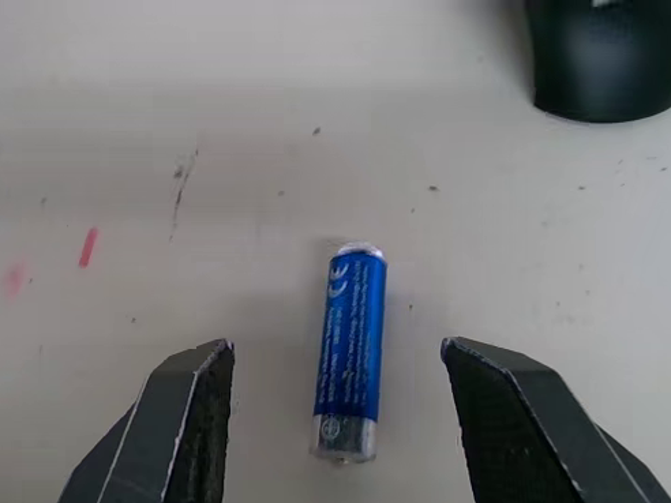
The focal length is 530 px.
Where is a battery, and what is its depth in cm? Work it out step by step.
Location: (349, 351)
Edges: (341, 459), (362, 245)
Apparent span = √((362 - 341)² + (459 - 245)²) = 215 px
Actual span ≈ 4.9 cm
Distance from the camera = focal length × actual span / apparent span = 530 × 4.9 / 215 = 12.1 cm
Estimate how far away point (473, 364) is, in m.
0.084
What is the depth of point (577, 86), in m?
0.144
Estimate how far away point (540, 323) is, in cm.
12.9
